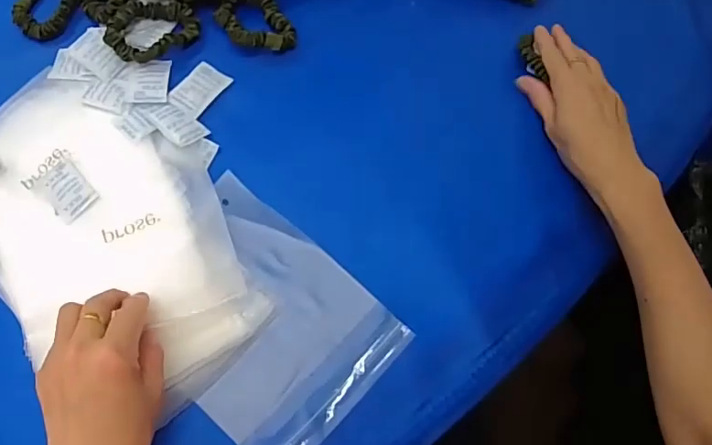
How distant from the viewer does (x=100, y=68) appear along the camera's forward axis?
421mm

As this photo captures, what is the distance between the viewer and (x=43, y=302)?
1.165 ft

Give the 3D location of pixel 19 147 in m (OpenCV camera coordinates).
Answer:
(-0.268, -0.069, 0.398)

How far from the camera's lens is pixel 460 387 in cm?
38.9

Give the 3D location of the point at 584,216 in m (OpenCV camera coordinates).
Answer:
(0.195, -0.010, 0.446)

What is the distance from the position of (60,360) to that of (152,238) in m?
0.12

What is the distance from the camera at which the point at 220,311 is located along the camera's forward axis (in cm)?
36.7

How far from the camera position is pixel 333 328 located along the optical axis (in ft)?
1.25

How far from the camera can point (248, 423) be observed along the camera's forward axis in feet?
1.17

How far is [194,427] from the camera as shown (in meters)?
0.35

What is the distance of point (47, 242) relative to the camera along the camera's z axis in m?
0.37

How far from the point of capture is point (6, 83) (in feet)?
1.37

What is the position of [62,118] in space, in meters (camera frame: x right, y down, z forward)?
(-0.232, -0.091, 0.407)
